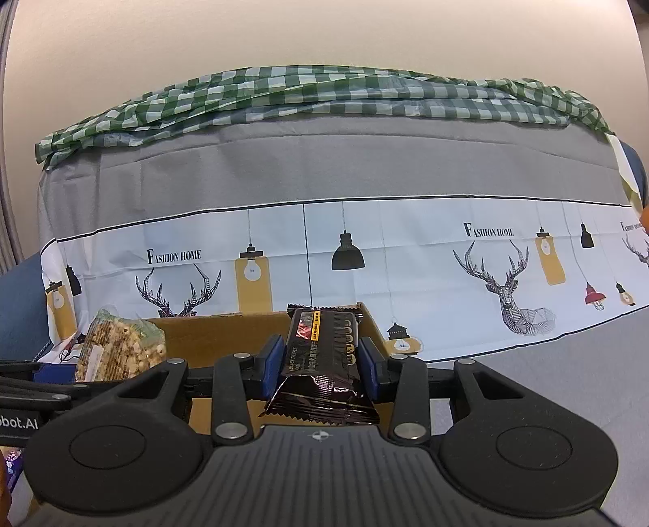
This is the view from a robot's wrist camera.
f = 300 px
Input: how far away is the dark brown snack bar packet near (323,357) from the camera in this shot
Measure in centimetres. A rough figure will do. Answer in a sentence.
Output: The dark brown snack bar packet near (323,357) appears at a camera distance of 12 cm.
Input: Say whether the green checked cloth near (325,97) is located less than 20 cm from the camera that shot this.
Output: no
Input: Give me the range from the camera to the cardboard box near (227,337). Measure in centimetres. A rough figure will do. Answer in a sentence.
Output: The cardboard box near (227,337) is at a depth of 33 cm.
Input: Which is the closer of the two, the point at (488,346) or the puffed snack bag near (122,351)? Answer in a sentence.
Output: The point at (488,346) and the puffed snack bag near (122,351) differ in depth, and the closer of them is the puffed snack bag near (122,351).
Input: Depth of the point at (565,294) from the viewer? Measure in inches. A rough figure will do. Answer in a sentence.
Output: The camera is separated from the point at (565,294) by 19 in.
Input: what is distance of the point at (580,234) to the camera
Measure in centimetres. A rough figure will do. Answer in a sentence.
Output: Along the camera's viewing axis, the point at (580,234) is 54 cm out.
